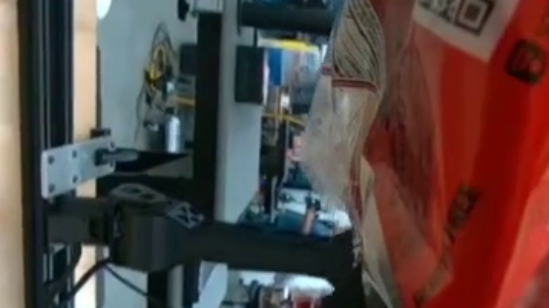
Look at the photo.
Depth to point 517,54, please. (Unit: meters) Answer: 0.058 m
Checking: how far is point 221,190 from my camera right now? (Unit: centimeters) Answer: 94.3 cm
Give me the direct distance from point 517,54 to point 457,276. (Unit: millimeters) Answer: 30 mm
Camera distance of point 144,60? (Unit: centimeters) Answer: 336.5 cm
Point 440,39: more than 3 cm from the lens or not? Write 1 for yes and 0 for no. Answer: 1
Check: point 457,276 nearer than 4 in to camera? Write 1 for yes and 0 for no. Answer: 1
